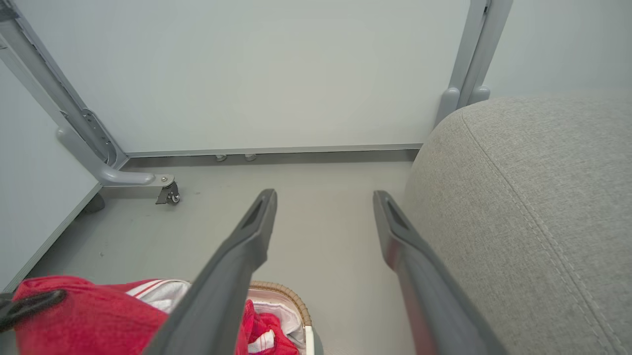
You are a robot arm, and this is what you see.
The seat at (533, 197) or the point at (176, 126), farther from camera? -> the point at (176, 126)
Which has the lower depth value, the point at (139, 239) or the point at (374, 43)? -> The point at (374, 43), it seems.
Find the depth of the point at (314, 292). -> Roughly 17.6 inches from the viewpoint.
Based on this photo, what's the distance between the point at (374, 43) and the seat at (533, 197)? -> My estimate is 16.0 inches.
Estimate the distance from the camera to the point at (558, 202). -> Around 7.1 inches.
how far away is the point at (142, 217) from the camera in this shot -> Roughly 24.2 inches.
